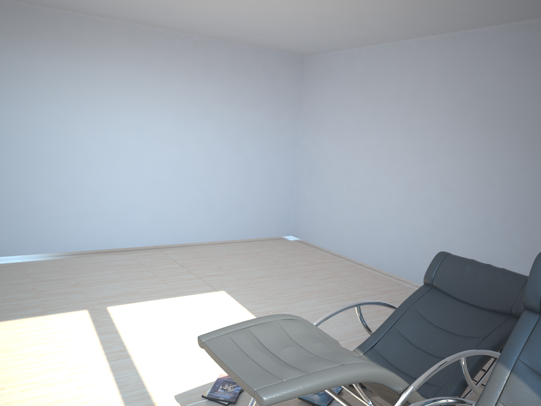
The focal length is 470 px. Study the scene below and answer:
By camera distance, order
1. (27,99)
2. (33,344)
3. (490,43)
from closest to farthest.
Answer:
(33,344), (490,43), (27,99)

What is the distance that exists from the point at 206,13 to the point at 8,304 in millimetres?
3530

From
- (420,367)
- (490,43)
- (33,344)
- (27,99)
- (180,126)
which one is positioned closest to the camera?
(420,367)

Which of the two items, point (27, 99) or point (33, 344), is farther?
point (27, 99)

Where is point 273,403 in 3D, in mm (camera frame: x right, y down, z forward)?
(11, 778, 1822)

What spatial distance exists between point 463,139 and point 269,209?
3288 mm

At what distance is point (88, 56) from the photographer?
5.67 m

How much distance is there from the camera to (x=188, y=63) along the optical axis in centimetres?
636

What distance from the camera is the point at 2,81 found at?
17.2 ft

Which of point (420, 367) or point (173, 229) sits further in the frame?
point (173, 229)

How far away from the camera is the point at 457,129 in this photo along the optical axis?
515 centimetres

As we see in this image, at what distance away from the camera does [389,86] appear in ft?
19.5

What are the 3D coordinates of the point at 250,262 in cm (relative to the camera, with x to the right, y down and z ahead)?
(-27, 78, 618)

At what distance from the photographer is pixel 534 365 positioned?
197cm

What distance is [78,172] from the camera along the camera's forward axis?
19.1 feet

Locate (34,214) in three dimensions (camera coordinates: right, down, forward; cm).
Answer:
(-283, 14, 563)

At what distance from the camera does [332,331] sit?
164 inches

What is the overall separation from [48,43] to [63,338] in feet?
11.5

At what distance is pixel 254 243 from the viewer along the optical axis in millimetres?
7258

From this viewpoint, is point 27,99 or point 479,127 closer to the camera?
point 479,127

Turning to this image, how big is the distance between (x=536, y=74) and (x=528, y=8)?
63cm

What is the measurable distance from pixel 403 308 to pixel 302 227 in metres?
4.46

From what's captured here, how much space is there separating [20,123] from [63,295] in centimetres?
218
